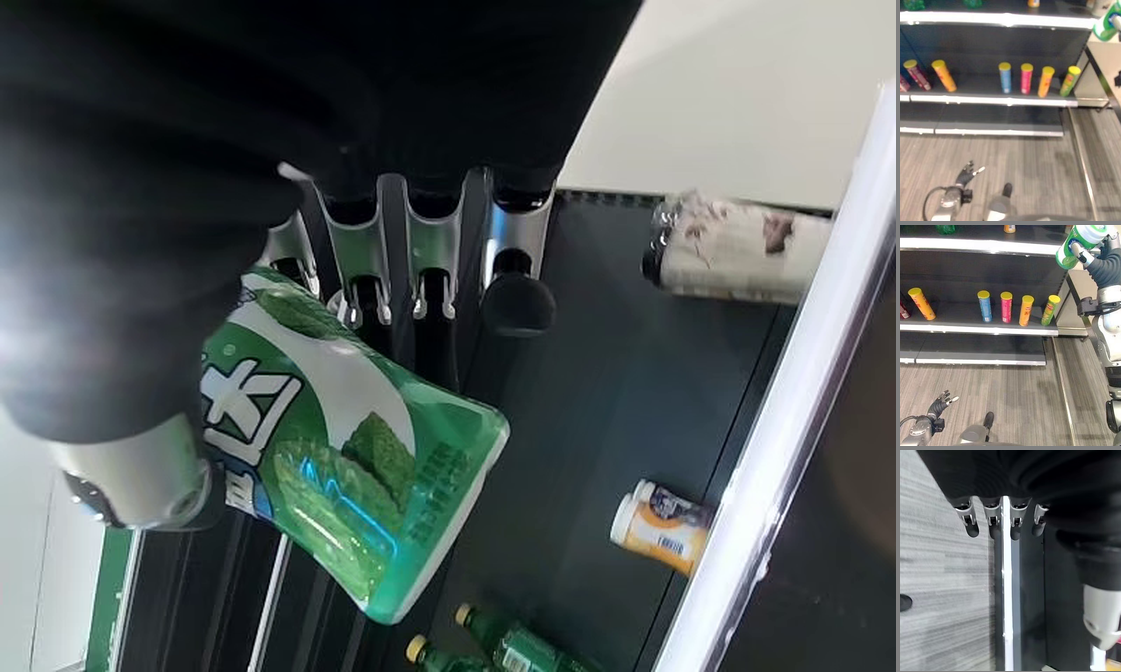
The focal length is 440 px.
point (482,86) z-depth ... 6.2cm
point (370,486) range from camera ... 8.3cm
more distant: point (777,607) or point (437,226) ... Point (777,607)
distance from camera to point (415,532) ... 8.1cm
lens-to-point (860,436) distance ... 19.4cm
